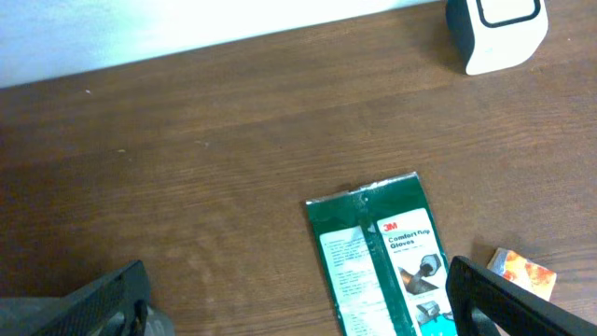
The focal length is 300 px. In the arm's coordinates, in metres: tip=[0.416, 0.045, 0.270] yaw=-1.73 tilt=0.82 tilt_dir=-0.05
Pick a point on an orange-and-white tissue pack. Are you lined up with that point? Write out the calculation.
Orange-and-white tissue pack: at (525, 273)
Where the gripper would land, going straight down: (323, 279)
Error right in the image ≈ 0.210 m
Error up in the image ≈ 0.006 m
Image right, in the arm's axes = (cos(yaw), sin(yaw)) = (cos(-1.73), sin(-1.73)) = (-0.159, -0.987)
Image up, in the arm's axes = (-sin(yaw), cos(yaw)) = (0.987, -0.159)
Move = error right × image right + error up × image up = 0.210 × (-0.159, -0.987) + 0.006 × (0.987, -0.159) = (-0.027, -0.208) m
New position = tip + move = (0.416, 0.045) + (-0.027, -0.208) = (0.389, -0.163) m
Length of the move = √((-0.027)² + (-0.208)²) = 0.210 m
Lined up (within 0.02 m)? 0.210 ≥ 0.02, so no
